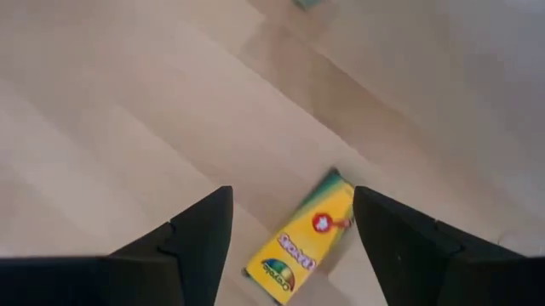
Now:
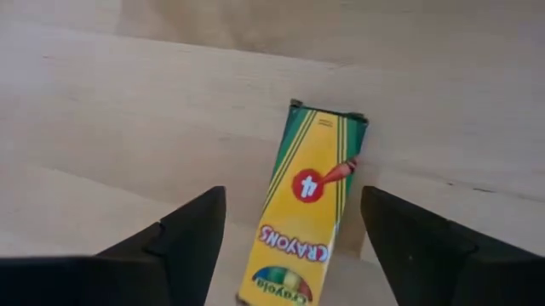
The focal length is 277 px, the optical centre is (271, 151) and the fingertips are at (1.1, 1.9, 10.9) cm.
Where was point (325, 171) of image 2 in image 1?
[335, 218]
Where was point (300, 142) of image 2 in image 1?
[329, 196]
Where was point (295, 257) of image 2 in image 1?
[294, 260]
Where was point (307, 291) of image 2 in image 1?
[292, 284]
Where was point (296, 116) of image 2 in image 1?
[333, 178]
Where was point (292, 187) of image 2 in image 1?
[312, 219]
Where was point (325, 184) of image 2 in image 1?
[332, 226]
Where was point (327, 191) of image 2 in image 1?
[331, 231]
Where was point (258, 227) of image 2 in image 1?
[279, 232]
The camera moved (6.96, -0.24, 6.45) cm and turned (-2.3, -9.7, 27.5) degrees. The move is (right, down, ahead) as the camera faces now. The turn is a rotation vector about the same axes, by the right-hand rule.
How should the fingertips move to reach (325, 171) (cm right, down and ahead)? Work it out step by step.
In image 1: (335, 218)
Lens distortion: small
Without the rotation = (335, 218) rotated by (2.3, 9.7, -27.5) degrees = (408, 160)
Shift in x = 408 - 325 = 83 px
Pixels from centre = 408 - 271 = 137 px
Depth = (focal length × move right - pixels from centre × move ahead) / shift = (277 × 6.96 - 137 × 6.45) / 83 = (1927.92 - 883.65) / 83 = 1044.27 / 83 = 12.6 cm
Right of the camera = (x - centre x) × depth / focal length = (325 - 271) × 12.6 / 277 = 2.5 cm
Down from the camera = (y - centre y) × depth / focal length = (171 - 151) × 12.6 / 277 = 0.9 cm
Offset = (right, down, depth) - fingertips = (2.5, 0.9, 12.6) - (1.1, 1.9, 10.9) = (1.4, -1.0, 1.7) cm
Would the fingertips close on that exact spot? no
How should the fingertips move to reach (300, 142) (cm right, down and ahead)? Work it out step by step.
In image 1: (329, 196)
Lens distortion: small
Without the rotation = (329, 196) rotated by (2.3, 9.7, -27.5) degrees = (391, 142)
Shift in x = 391 - 300 = 91 px
Pixels from centre = 391 - 271 = 120 px
Depth = (focal length × move right - pixels from centre × move ahead) / shift = (277 × 6.96 - 120 × 6.45) / 91 = (1927.92 - 774) / 91 = 1153.92 / 91 = 12.7 cm
Right of the camera = (x - centre x) × depth / focal length = (300 - 271) × 12.7 / 277 = 1.3 cm
Down from the camera = (y - centre y) × depth / focal length = (142 - 151) × 12.7 / 277 = -0.4 cm
Offset = (right, down, depth) - fingertips = (1.3, -0.4, 12.7) - (1.1, 1.9, 10.9) = (0.2, -2.3, 1.8) cm
Would the fingertips close on that exact spot? no
